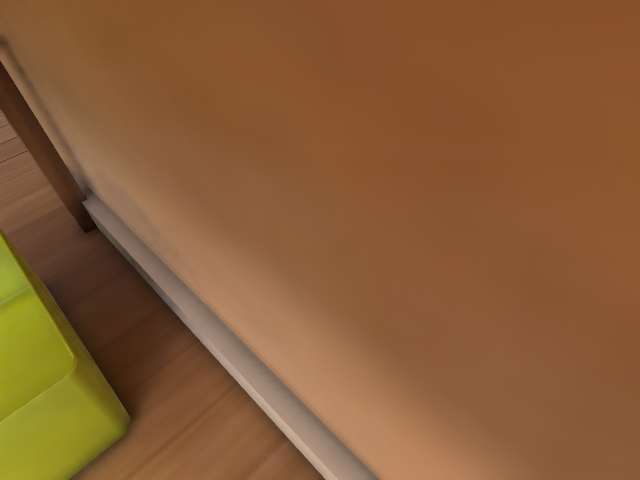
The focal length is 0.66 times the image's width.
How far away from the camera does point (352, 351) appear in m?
0.396

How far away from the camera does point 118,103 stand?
507mm

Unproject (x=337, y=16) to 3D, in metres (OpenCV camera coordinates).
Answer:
(0.008, -0.097, 0.186)

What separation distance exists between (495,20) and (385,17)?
46mm

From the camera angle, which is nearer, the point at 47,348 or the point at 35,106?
the point at 47,348

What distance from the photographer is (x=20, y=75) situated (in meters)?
0.945

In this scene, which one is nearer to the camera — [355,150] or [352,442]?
[355,150]

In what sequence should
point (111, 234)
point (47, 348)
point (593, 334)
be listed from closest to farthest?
point (593, 334) → point (47, 348) → point (111, 234)

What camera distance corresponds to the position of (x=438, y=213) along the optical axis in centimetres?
20.8

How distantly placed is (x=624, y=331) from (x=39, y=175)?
5.290 feet

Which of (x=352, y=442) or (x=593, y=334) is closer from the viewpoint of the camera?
(x=593, y=334)

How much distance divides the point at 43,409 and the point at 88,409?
7.3cm

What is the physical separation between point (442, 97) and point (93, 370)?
0.744 m

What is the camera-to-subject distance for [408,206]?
0.222 metres

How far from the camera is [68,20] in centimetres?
47.0

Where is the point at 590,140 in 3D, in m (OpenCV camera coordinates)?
(0.087, -0.032, 0.138)

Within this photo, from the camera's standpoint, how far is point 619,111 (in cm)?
12.7

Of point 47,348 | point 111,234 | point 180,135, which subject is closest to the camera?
point 180,135

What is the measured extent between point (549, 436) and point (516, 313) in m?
0.091

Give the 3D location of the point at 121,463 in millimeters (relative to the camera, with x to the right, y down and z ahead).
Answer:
(-336, 379, 727)

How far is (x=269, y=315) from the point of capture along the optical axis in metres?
0.537

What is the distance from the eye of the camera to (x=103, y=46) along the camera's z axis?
1.421ft

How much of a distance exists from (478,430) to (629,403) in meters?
0.133
